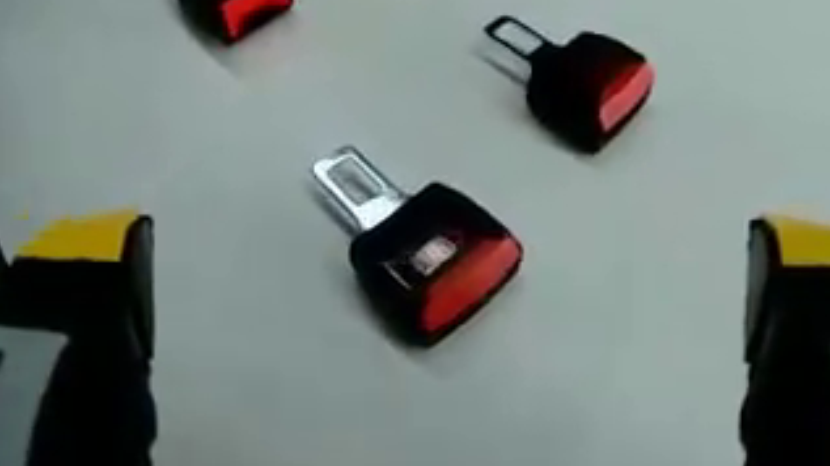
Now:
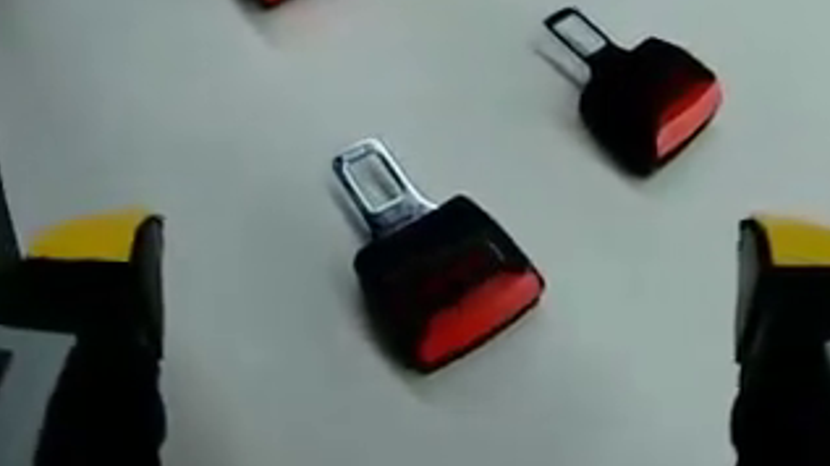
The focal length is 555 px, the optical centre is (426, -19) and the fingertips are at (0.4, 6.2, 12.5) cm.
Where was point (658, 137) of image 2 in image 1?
[600, 115]
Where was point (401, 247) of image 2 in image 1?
[389, 234]
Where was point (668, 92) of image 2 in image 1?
[604, 77]
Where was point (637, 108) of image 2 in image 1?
[578, 94]
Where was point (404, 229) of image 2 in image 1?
[388, 218]
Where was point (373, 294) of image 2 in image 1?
[368, 280]
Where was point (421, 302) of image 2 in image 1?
[416, 280]
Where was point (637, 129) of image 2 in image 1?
[581, 112]
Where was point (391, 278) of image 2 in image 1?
[385, 263]
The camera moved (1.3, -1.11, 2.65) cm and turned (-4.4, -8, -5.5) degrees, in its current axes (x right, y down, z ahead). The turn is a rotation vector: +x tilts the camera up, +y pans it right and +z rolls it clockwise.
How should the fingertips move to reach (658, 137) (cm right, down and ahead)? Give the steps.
Same point in image 1: (600, 115)
Lens distortion: too large to triangulate
Estimated depth ≈ 19.2 cm
Right of the camera ≈ 8.8 cm
Down from the camera ≈ 5.9 cm
From the fingertips = (right, down, depth) - fingertips = (8.8, 5.9, 19.2) - (0.4, 6.2, 12.5) = (8.4, -0.3, 6.7) cm
Would closing now pinch that exact spot? no
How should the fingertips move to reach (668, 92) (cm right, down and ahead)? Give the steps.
Same point in image 1: (604, 77)
Lens distortion: too large to triangulate
Estimated depth ≈ 20.2 cm
Right of the camera ≈ 9.6 cm
Down from the camera ≈ 4.4 cm
From the fingertips = (right, down, depth) - fingertips = (9.6, 4.4, 20.2) - (0.4, 6.2, 12.5) = (9.2, -1.8, 7.7) cm
Would closing now pinch that exact spot? no
